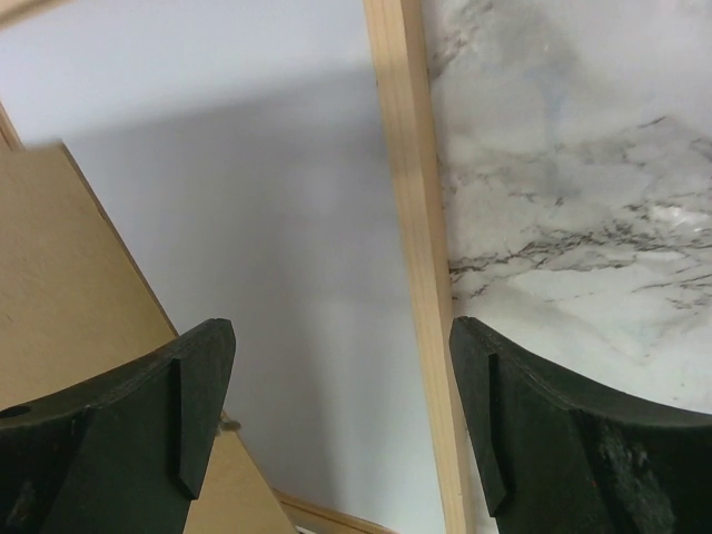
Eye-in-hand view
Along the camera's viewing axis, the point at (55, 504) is 0.063 m out.
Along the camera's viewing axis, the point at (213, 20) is 0.214 m out.
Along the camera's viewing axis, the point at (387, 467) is 0.321 m out.
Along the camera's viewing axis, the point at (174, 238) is 0.307 m out.
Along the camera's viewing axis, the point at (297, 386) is 0.324 m out.
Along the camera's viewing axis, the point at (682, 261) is 0.173 m out.
